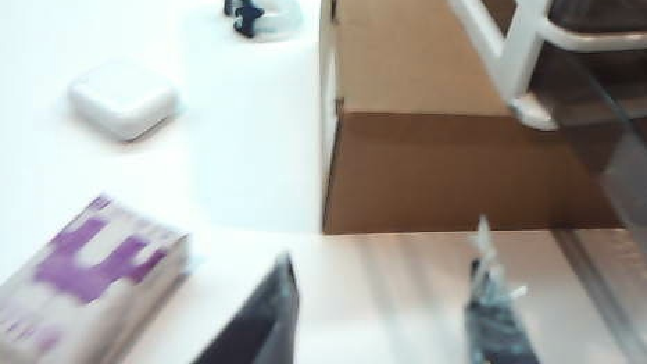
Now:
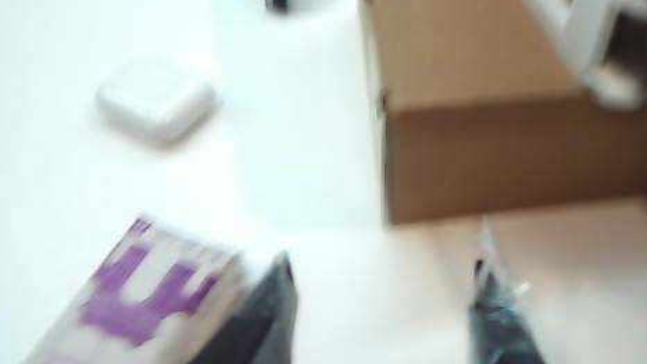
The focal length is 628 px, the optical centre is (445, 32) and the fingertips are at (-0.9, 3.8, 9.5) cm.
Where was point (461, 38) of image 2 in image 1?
[412, 60]
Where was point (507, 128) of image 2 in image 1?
[442, 142]
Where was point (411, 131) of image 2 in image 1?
[359, 134]
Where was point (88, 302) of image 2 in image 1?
[43, 262]
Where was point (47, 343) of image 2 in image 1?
[2, 294]
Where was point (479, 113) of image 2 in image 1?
[420, 124]
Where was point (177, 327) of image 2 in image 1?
[122, 291]
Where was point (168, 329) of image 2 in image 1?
[114, 292]
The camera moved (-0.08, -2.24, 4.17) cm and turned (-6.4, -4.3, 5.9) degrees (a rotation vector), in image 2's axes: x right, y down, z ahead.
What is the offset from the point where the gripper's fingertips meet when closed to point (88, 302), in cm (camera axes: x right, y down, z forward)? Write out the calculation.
Same point in image 1: (43, 262)
Lens distortion: small
Without the rotation = (43, 262) rotated by (6.4, 4.3, -5.9) degrees = (139, 212)
Parallax in y = 212 - 302 = -90 px
Pixels from centre = 212 - 32 = 180 px
Depth = (focal length · move down - pixels from centre · move ahead) / parallax = (628 · (-2.24) - 180 · 4.17) / (-90) = (-1406.72 - 750.6) / (-90) = -2157.32 / (-90) = 24.0 cm
Right of the camera ≈ -13.5 cm
Down from the camera ≈ 10.2 cm
Offset = (right, down, depth) - fingertips = (-13.5, 10.2, 24.0) - (-0.9, 3.8, 9.5) = (-12.6, 6.4, 14.5) cm
Between the fingers? no
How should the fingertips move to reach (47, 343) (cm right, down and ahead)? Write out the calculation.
Same point in image 1: (2, 294)
Lens distortion: small
Without the rotation = (2, 294) rotated by (6.4, 4.3, -5.9) degrees = (108, 243)
Parallax in y = 243 - 343 = -100 px
Pixels from centre = 243 - 32 = 211 px
Depth = (focal length · move down - pixels from centre · move ahead) / parallax = (628 · (-2.24) - 211 · 4.17) / (-100) = (-1406.72 - 879.87) / (-100) = -2286.59 / (-100) = 22.9 cm
Right of the camera = (x - centre x) · depth / focal length = (47 - 445) · 22.9 / 628 = -14.5 cm
Down from the camera = (y - centre y) · depth / focal length = (343 - 32) · 22.9 / 628 = 11.3 cm
Offset = (right, down, depth) - fingertips = (-14.5, 11.3, 22.9) - (-0.9, 3.8, 9.5) = (-13.6, 7.5, 13.4) cm
Between the fingers? no
